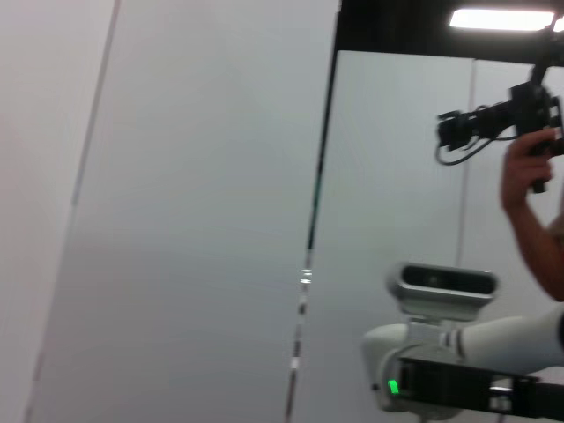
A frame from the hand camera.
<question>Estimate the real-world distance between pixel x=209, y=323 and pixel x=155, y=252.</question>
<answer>15.5 centimetres</answer>
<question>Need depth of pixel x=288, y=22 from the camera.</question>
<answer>103.8 centimetres</answer>
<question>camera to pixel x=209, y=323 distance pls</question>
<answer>92.9 centimetres</answer>
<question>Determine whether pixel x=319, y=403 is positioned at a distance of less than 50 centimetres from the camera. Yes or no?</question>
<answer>No</answer>
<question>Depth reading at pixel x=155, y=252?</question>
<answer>93.0 centimetres</answer>
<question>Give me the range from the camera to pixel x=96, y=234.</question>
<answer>91.6 centimetres</answer>
